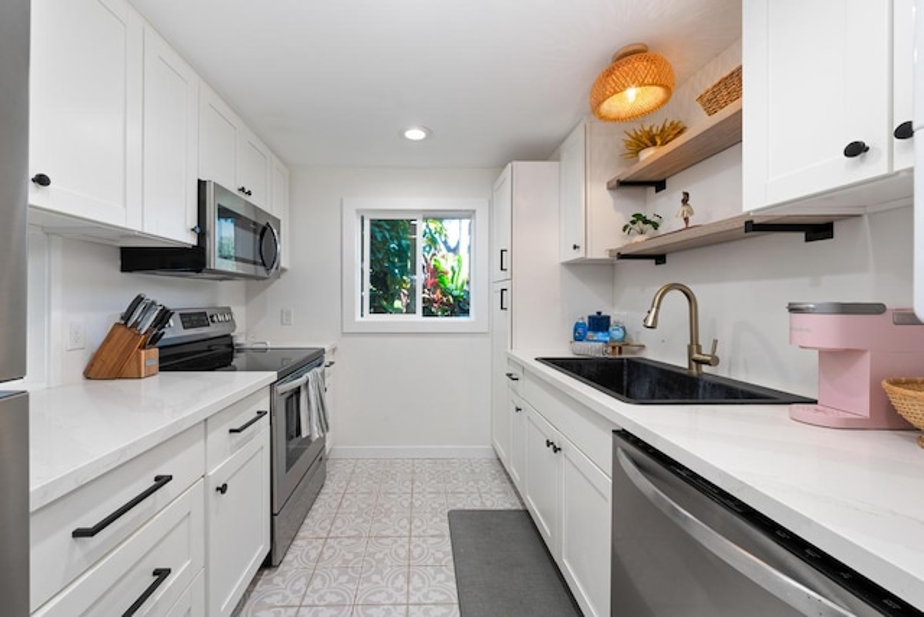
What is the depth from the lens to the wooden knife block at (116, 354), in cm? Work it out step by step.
Opposite edges: (84, 370), (158, 370)
Real span parallel to the image plane: about 29.5 cm
Span in pixels = 158 - 84 = 74 px
Focal length: about 410 px
Distance from the camera = focal length * real span / span in pixels = 410 * 29.5 / 74 = 163.4 cm
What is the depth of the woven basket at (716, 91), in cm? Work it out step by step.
Opposite edges: (696, 100), (741, 69)
Real span parallel to the image plane: about 19.3 cm
Span in pixels = sqrt((741 - 696)^2 + (100 - 69)^2) = 55 px
Distance from the camera = focal length * real span / span in pixels = 410 * 19.3 / 55 = 143.9 cm
